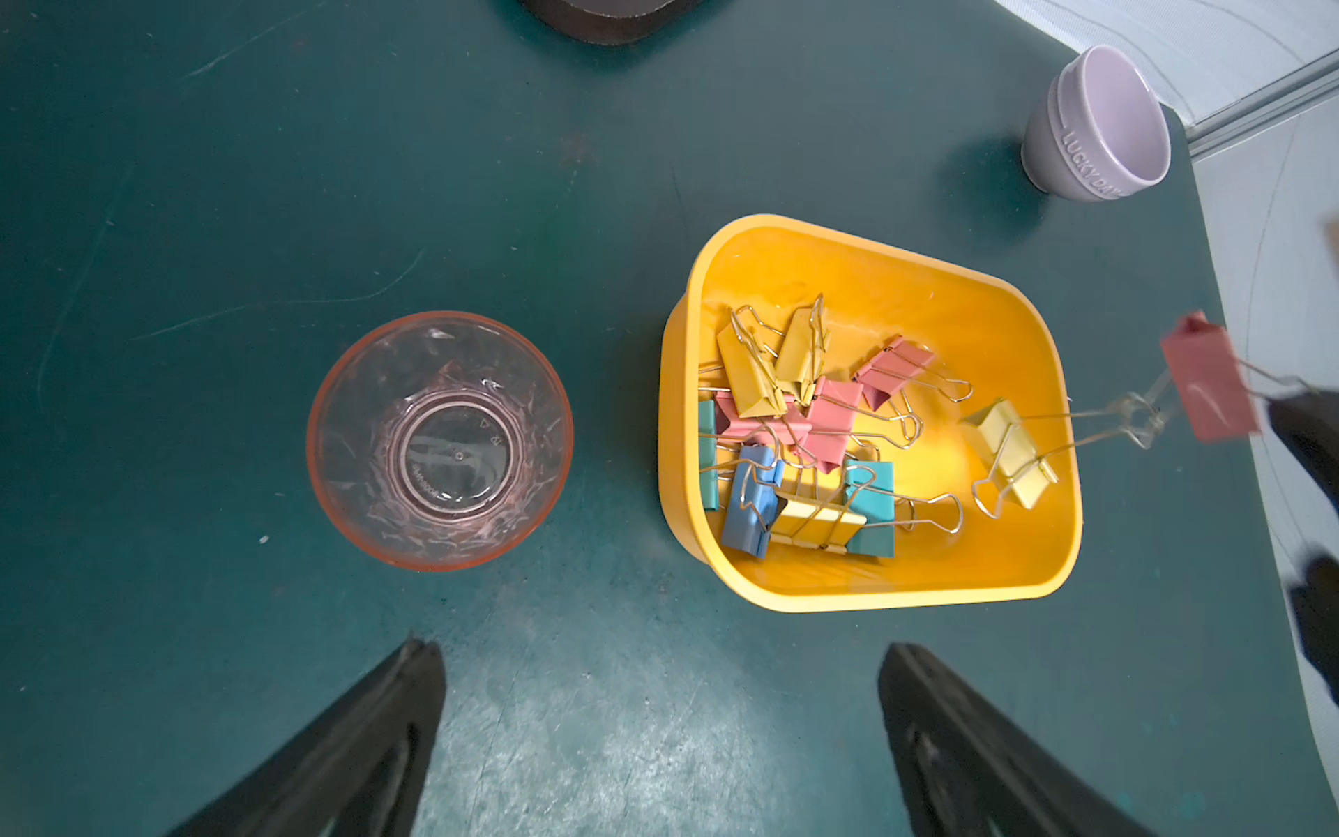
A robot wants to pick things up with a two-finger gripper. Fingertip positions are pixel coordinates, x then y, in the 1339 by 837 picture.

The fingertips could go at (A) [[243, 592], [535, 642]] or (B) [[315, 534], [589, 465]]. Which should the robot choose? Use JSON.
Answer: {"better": "B", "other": "misses"}

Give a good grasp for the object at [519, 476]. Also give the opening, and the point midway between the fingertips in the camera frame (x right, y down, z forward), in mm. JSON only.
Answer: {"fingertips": [[302, 446], [567, 514]], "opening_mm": 88, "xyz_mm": [-75, 26, 164]}

